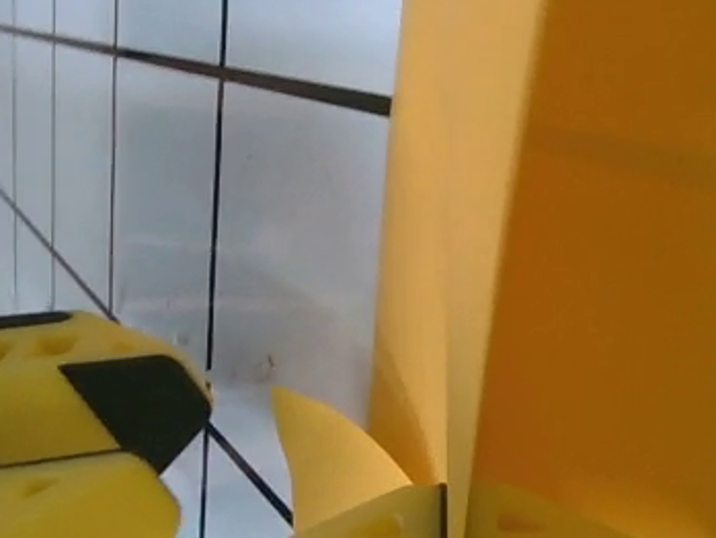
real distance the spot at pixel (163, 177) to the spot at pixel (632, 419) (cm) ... 19.2
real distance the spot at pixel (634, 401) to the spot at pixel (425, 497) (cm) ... 3.2
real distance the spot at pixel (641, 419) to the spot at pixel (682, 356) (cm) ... 1.0
